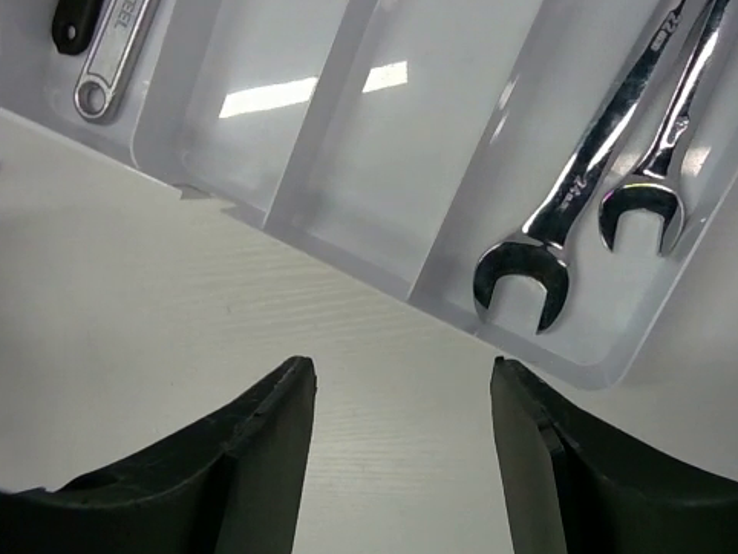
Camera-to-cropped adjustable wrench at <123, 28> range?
The depth of the cropped adjustable wrench at <123, 28> is 334 mm.
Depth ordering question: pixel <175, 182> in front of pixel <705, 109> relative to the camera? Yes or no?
No.
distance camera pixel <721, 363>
Pixel <721, 363> appears at a camera distance of 276 mm.
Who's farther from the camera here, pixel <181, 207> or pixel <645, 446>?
Between pixel <181, 207> and pixel <645, 446>, the more distant from the lens is pixel <181, 207>.
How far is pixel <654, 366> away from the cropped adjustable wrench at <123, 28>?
Between pixel <654, 366> and the cropped adjustable wrench at <123, 28>, the distance is 329 mm.
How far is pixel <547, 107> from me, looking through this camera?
The depth at pixel <547, 107> is 281 mm.
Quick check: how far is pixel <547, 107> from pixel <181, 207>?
Measured in 3D, the distance from pixel <547, 107> to pixel <181, 207> is 206 mm.
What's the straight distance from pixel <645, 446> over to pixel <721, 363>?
The distance from pixel <645, 446> to pixel <721, 363> is 230 mm.
